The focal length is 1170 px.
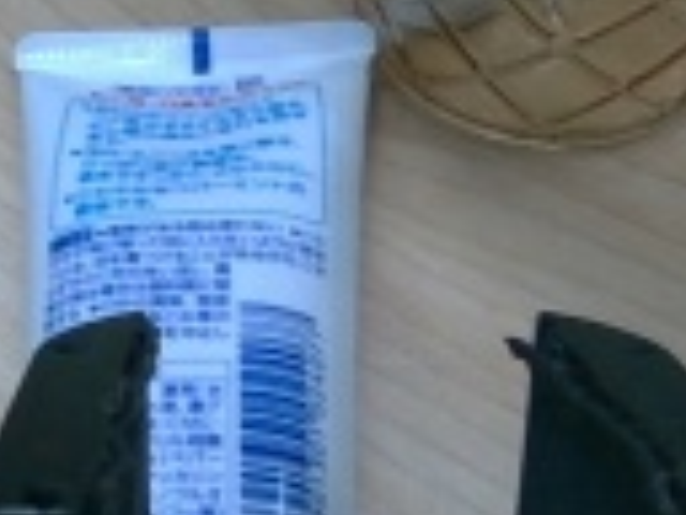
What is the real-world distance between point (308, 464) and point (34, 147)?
74 mm

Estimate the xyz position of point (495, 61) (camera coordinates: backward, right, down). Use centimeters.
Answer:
(-18.5, 2.3, -3.0)

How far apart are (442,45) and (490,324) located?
4.4 centimetres

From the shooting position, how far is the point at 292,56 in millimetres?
199

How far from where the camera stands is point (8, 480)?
0.238ft

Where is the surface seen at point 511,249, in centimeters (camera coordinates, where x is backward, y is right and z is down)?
(-19.4, 2.7, -0.1)

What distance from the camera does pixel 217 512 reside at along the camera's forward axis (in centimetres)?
13.7

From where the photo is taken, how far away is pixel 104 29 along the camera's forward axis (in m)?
0.214

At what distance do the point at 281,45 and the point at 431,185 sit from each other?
35 mm

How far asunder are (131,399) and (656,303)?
0.398ft

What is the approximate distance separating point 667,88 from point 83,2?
4.12 inches

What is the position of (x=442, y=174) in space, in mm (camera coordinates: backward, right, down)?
(-200, 16, -14)

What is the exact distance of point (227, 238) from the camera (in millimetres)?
164

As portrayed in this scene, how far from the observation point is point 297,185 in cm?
17.3

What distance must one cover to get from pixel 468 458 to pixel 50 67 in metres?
0.096

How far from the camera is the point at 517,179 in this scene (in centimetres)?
20.0

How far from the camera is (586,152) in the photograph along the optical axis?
20.3cm

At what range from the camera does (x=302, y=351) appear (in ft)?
0.509
